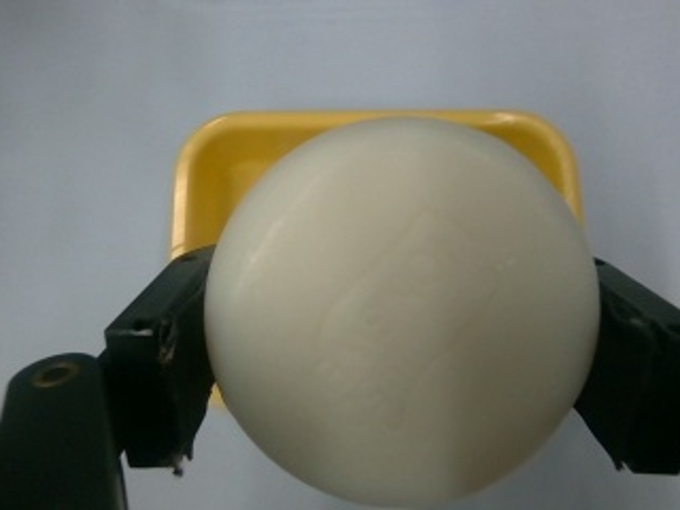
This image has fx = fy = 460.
the spot at pixel x=651, y=268 depth (from camera) (centimeters) = 17.9
the spot at pixel x=657, y=307 depth value (centimeters) = 7.2
z offset the spot at pixel x=296, y=489 from the spot at pixel x=487, y=175 (centimeters) = 9.7
the spot at pixel x=644, y=421 observed depth (centimeters) = 6.7
